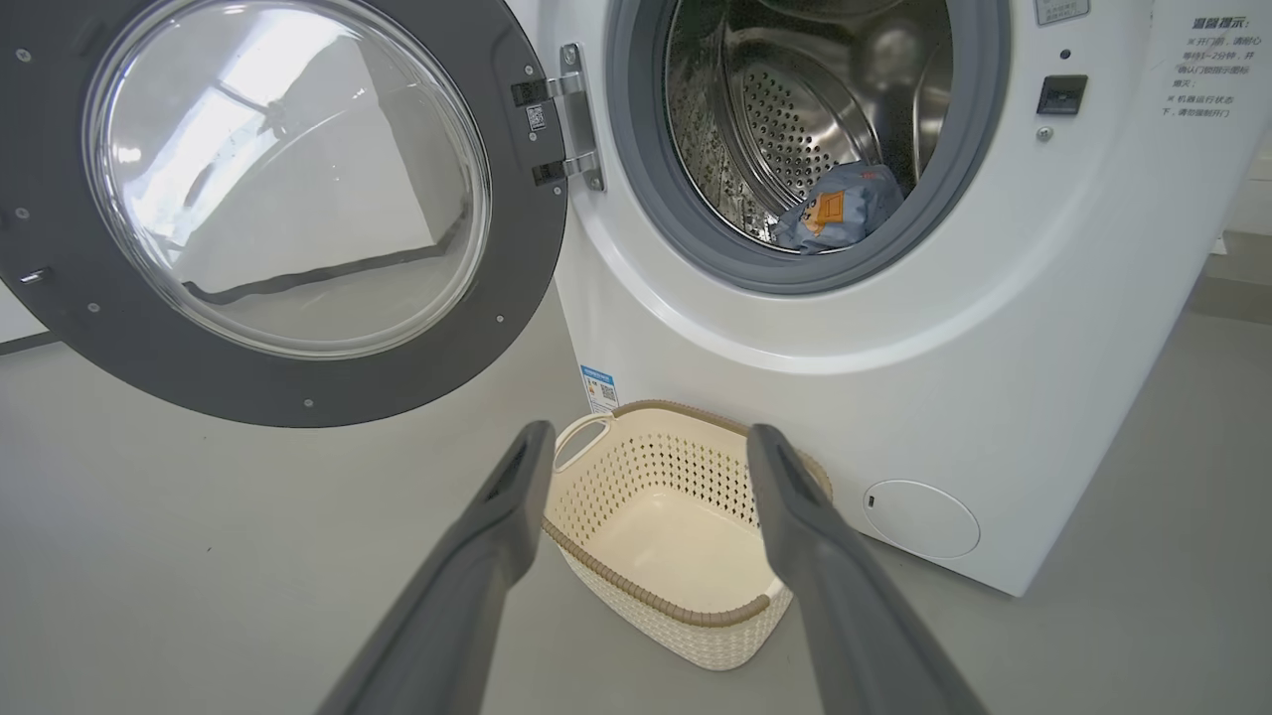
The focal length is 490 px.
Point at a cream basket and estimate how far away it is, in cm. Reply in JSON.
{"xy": [660, 532], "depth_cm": 59.2}
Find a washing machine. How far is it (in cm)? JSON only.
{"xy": [995, 328], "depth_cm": 33.5}
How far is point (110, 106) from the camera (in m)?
0.301
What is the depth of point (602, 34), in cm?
42.0
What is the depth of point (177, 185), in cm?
33.5
